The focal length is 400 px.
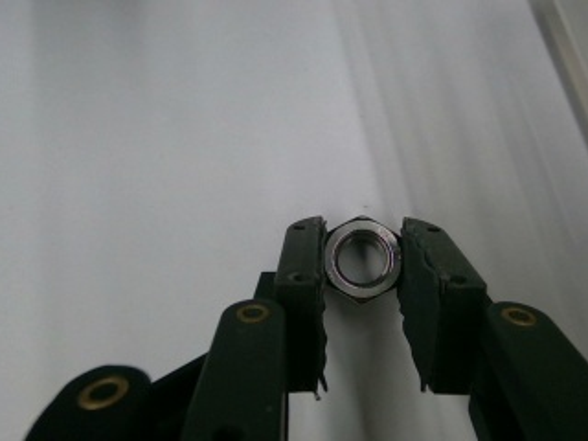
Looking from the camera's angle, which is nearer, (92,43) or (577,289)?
(577,289)

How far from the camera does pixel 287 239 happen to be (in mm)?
90

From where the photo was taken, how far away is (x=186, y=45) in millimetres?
147

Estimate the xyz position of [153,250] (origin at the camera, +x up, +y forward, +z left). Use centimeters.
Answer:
(-0.9, 12.8, 4.3)

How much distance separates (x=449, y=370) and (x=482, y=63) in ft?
0.346

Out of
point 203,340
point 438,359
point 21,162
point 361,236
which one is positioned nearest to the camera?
point 438,359

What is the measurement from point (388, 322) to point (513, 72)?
3.61 inches

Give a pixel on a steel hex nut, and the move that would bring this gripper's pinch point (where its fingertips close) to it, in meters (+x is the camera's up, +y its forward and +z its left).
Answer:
(361,258), offset (-0.003, -0.014, 0.000)

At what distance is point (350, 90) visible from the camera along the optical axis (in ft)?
0.437

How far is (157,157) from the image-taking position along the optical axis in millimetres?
136

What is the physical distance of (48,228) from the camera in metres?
0.135

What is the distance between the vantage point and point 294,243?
0.286ft

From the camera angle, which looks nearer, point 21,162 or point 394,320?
point 394,320

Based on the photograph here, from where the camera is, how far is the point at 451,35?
13.3 cm

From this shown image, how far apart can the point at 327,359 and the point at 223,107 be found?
0.088 meters

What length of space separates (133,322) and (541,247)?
0.122 meters

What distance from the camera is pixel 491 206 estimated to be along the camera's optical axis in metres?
0.116

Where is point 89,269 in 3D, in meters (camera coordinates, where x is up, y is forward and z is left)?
(-0.015, 0.129, 0.063)
